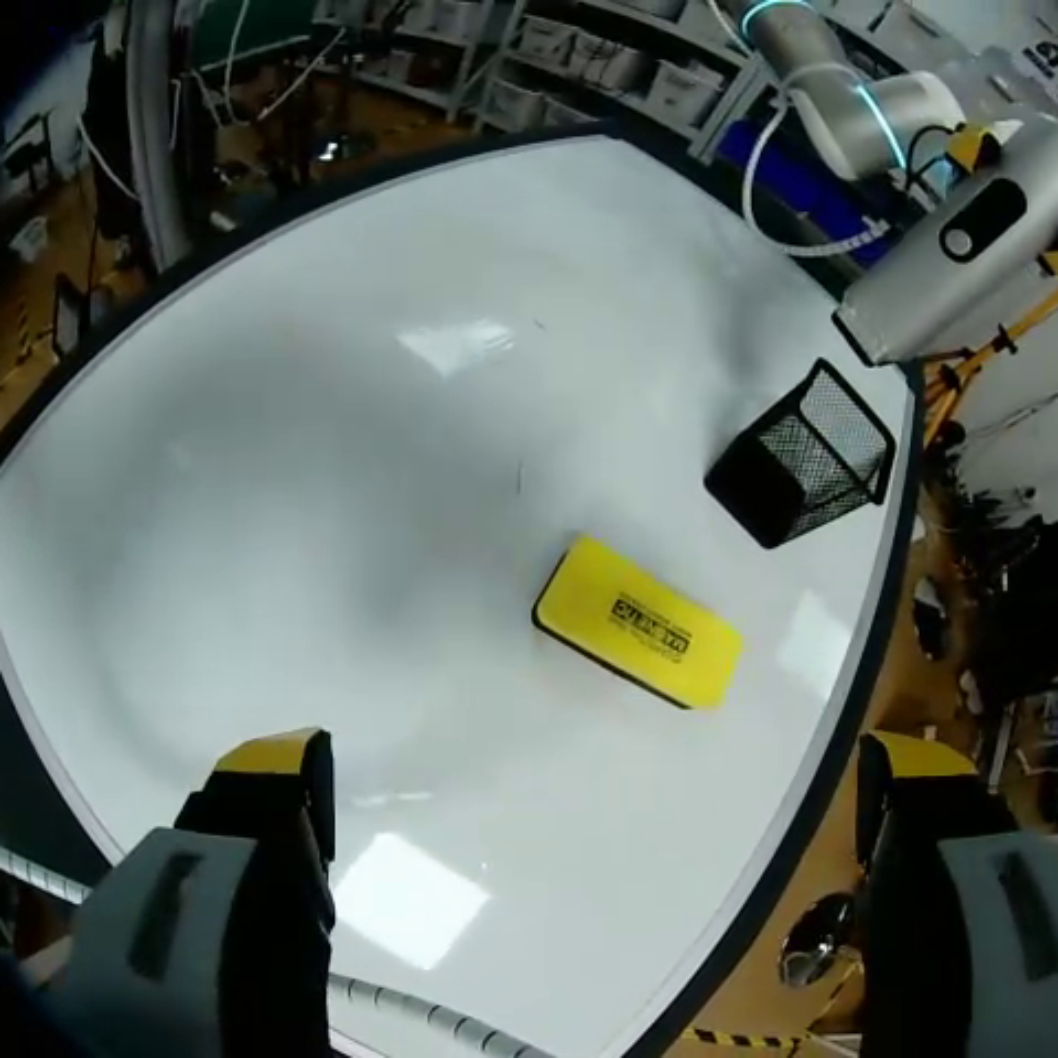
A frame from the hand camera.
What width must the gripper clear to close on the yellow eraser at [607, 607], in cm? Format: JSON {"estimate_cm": 4.9}
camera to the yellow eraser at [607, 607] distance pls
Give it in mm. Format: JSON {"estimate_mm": 222}
